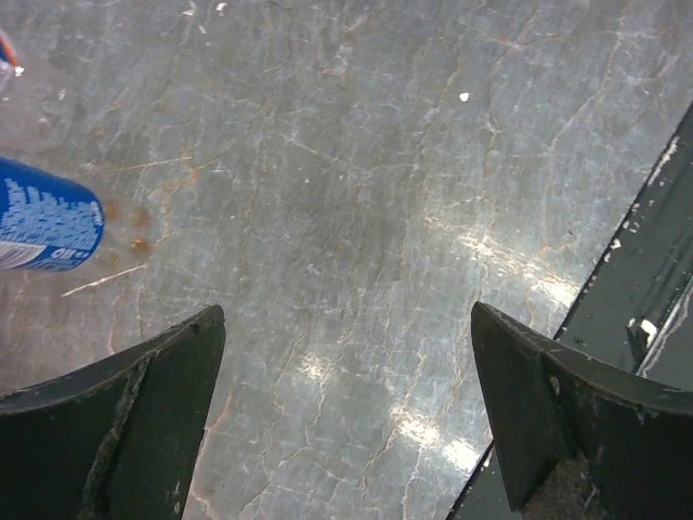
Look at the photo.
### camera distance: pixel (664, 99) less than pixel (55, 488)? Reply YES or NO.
NO

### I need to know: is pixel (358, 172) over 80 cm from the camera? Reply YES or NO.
NO

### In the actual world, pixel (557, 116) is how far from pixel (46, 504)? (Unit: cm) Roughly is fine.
36 cm

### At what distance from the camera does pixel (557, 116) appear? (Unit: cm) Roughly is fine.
32 cm

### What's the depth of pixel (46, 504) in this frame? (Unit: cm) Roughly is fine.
6 cm

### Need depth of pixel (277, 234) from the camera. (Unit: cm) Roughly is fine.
32 cm

